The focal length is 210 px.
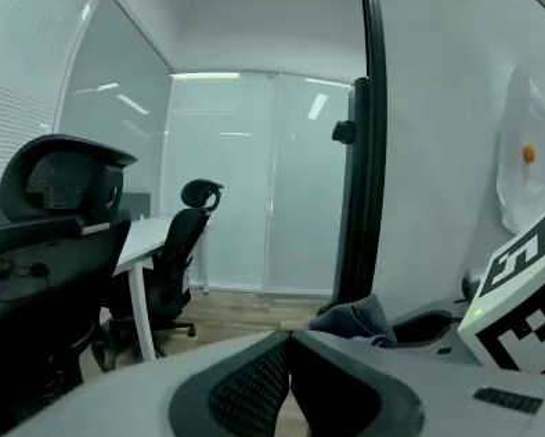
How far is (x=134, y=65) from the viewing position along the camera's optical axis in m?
1.368

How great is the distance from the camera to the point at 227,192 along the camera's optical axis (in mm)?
2103

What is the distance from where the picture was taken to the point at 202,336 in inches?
54.30

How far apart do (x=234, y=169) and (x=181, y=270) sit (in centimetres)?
124.1

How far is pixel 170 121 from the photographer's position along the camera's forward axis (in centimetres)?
205.6

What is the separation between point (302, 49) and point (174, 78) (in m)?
1.413

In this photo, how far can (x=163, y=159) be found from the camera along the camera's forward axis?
6.841 ft

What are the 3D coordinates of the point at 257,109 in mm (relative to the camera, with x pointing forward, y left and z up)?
(2049, 160, 1131)

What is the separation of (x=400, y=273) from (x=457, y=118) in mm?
205

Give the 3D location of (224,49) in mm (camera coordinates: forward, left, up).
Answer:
(1875, 526, 1798)

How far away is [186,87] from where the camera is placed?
79.77 inches

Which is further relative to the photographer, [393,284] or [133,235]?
[133,235]

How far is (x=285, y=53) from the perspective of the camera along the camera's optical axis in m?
1.905

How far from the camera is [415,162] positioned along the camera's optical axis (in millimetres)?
195

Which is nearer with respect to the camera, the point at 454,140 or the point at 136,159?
the point at 454,140

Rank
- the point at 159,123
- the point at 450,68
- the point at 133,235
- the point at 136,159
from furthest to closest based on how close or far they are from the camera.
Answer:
the point at 159,123 > the point at 133,235 > the point at 136,159 > the point at 450,68

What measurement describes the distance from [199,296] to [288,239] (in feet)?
3.534

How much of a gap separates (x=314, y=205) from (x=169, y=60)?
7.177ft

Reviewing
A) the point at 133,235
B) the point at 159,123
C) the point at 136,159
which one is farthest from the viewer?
the point at 159,123

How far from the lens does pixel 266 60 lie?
195.3 centimetres

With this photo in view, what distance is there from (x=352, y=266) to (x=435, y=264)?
0.369ft

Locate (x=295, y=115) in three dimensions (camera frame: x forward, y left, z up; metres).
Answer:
(2.056, -0.227, 1.080)

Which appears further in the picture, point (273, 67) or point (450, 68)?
point (273, 67)
